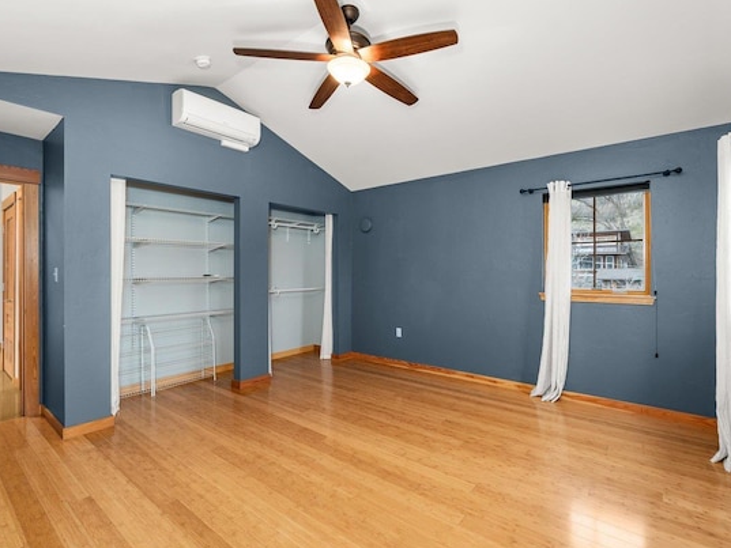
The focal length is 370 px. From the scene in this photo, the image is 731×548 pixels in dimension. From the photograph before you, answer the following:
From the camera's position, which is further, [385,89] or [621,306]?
[621,306]

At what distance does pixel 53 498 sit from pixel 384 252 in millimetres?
3892

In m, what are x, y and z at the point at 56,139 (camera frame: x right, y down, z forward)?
(-2.40, -1.05, 2.99)

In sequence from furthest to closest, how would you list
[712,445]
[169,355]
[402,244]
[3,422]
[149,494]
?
[402,244] > [169,355] > [3,422] > [712,445] > [149,494]

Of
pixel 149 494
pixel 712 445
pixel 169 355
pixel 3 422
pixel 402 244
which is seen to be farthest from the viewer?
pixel 402 244

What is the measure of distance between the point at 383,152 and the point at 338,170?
805 mm

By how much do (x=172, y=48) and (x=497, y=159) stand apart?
10.1ft

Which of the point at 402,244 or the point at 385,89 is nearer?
the point at 385,89

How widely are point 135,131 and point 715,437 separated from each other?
514cm

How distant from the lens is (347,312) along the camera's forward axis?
5.40m

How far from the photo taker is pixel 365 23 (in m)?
2.50

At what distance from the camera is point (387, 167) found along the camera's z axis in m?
4.60

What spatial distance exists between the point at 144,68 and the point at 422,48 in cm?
220

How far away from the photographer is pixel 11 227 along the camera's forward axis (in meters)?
3.84

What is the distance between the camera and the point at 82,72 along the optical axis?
2.82m

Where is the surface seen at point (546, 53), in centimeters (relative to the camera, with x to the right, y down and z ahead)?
(127, -154, 259)

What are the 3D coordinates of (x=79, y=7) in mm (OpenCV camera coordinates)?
(-1508, -1411, 2031)

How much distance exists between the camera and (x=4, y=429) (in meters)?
2.98

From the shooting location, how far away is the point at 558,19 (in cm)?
232

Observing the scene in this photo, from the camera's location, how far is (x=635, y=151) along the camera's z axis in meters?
3.25

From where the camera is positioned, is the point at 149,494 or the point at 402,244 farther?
the point at 402,244

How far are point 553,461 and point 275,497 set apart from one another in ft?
5.78

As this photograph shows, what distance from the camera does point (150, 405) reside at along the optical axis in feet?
11.4
